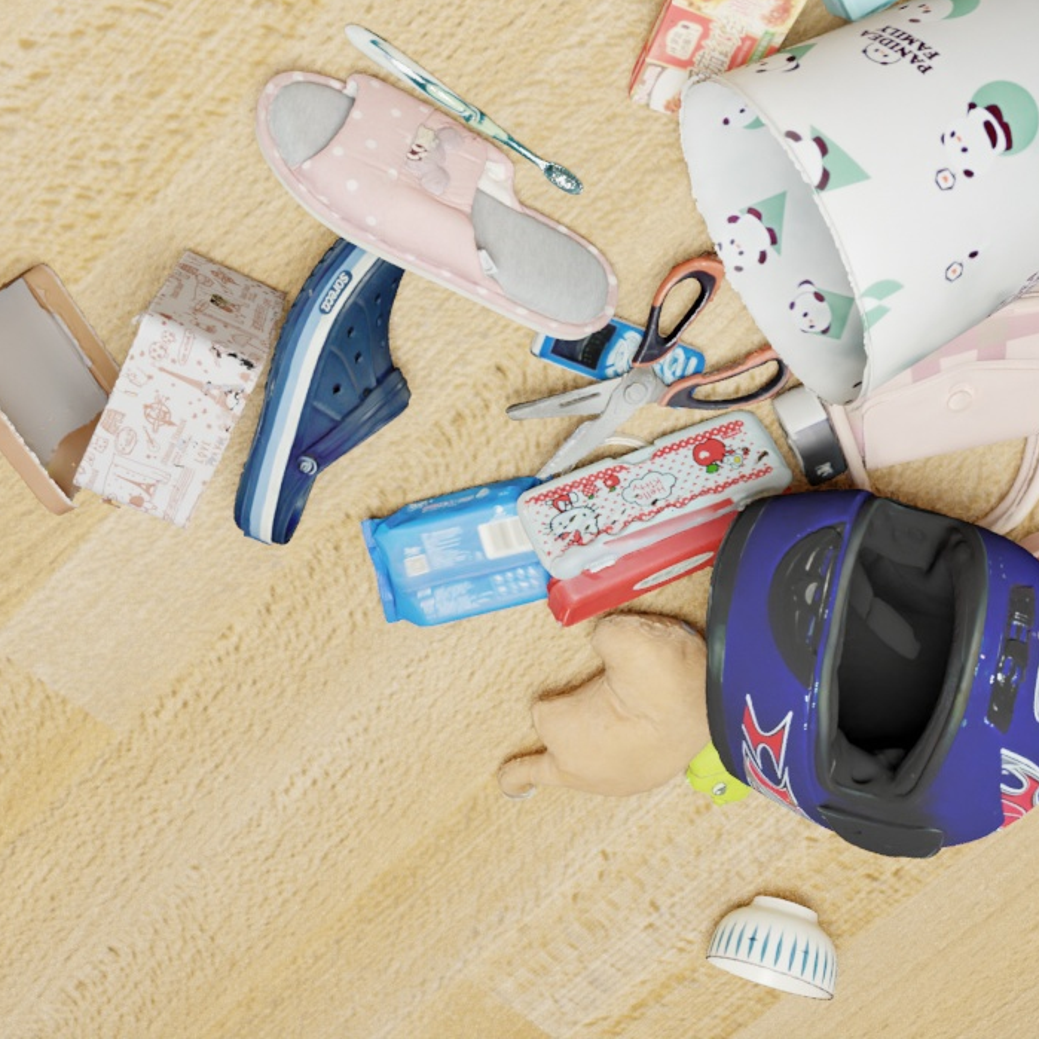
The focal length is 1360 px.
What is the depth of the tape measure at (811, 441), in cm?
102.0
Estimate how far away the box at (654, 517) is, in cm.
102.8
